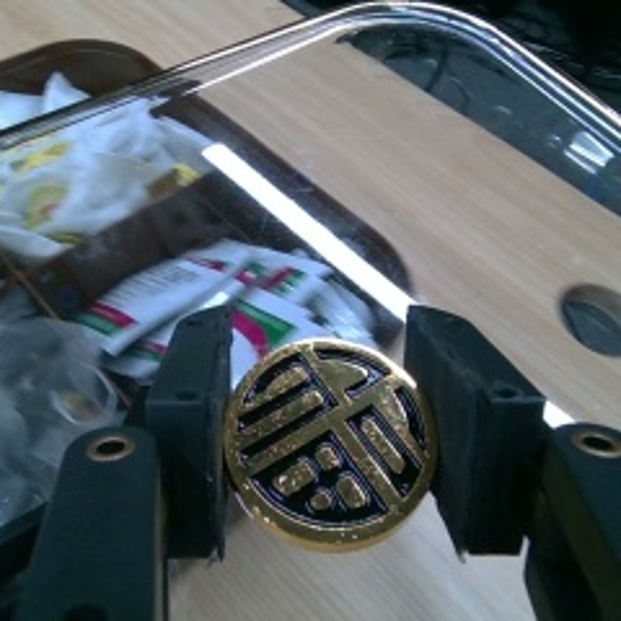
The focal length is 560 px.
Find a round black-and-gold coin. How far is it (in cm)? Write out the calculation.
Position in the image: (329, 446)
Opposite edges: (253, 370), (403, 520)
Size in the image = √((403 - 253)² + (520 - 370)²) = 212 px
Actual size ≈ 3.1 cm
Depth = focal length × actual size / size in the image = 560 × 3.1 / 212 = 8.2 cm
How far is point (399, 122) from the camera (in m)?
0.400
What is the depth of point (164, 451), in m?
0.072
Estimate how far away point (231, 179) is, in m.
0.290
